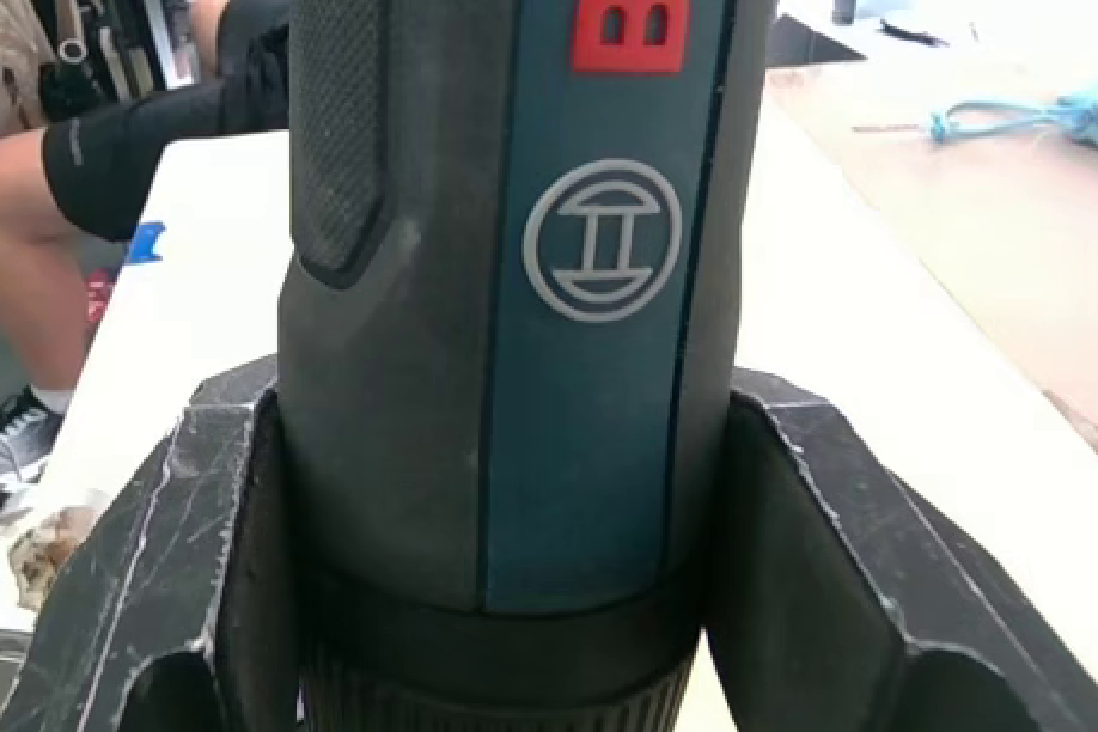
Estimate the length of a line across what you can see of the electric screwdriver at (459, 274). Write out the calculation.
Physical span ≈ 3.3 cm
Endpoints: (294, 270), (738, 282)
Span in the image = √((738 − 294)² + (282 − 270)²) = 444 px
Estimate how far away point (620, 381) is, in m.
0.07
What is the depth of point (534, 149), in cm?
6.1
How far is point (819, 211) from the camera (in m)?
0.48
